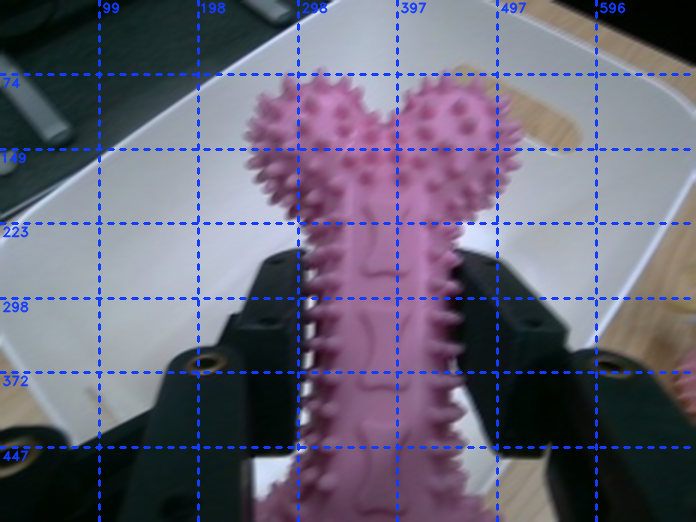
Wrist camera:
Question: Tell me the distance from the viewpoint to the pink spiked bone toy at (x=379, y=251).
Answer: 0.080 m from the camera.

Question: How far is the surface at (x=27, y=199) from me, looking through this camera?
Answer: Around 1.156 m.

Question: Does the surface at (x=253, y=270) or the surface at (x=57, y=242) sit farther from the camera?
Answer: The surface at (x=253, y=270).

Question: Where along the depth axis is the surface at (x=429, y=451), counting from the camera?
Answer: About 0.072 m from the camera.

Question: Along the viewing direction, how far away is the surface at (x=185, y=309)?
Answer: Approximately 0.280 m.

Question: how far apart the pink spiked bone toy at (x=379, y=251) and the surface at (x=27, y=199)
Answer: About 1.358 m apart.

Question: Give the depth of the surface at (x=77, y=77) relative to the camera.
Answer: The surface at (x=77, y=77) sits about 1.369 m away.

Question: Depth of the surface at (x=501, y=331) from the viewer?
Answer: Close to 0.075 m.

